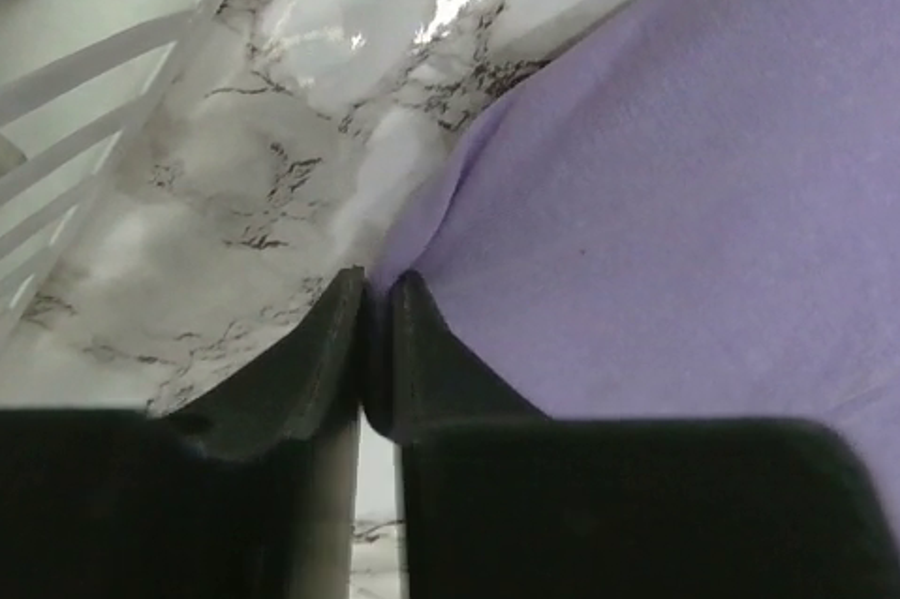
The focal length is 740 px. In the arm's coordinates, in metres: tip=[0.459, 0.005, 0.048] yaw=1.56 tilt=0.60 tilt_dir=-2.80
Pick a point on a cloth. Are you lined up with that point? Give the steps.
Cloth: at (737, 211)
Where the gripper would land if lowered straight down: (408, 250)
Gap right in the image ≈ 0.069 m
Gap up in the image ≈ 0.014 m
Image right, in the arm's axes = (cos(yaw), sin(yaw)) = (cos(1.56), sin(1.56)) = (0.011, 1.000)
Image up, in the arm's axes = (-sin(yaw), cos(yaw)) = (-1.000, 0.011)
Move = gap right * image right + gap up * image up = 0.069 * (0.011, 1.000) + 0.014 * (-1.000, 0.011) = (-0.013, 0.069) m
Target = tip + move = (0.459, 0.005) + (-0.013, 0.069) = (0.446, 0.074) m
Distance to move = sqrt((-0.013)^2 + 0.069^2) = 0.070 m
Lined up (within 0.02 m)? 0.070 >= 0.02, so no
